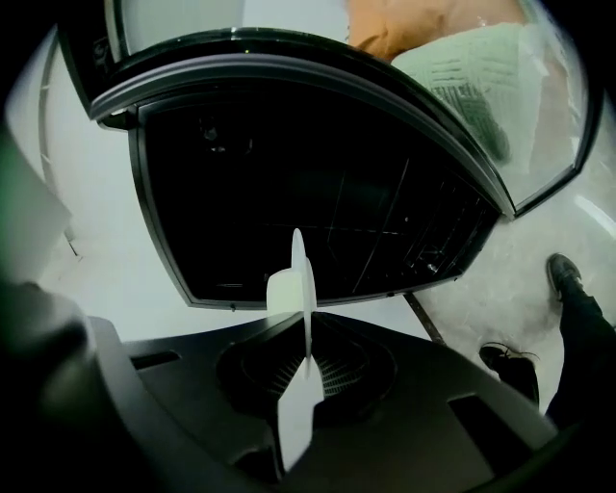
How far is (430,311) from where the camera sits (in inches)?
20.68

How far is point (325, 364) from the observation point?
85 millimetres

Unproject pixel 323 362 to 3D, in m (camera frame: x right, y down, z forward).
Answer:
(0.010, 0.085, 0.087)

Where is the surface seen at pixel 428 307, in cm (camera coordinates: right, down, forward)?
(56.1, 30.1, 53.8)

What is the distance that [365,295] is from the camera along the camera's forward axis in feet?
1.09

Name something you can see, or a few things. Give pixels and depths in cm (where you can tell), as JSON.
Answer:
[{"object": "fridge", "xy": [318, 192], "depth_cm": 43.0}, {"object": "white plate", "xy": [299, 279]}]

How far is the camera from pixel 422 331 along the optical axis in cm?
48.0

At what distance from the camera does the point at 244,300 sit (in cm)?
27.2

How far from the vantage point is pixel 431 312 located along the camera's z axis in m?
0.52

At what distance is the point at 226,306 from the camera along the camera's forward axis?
26.8cm

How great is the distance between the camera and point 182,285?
21.4cm
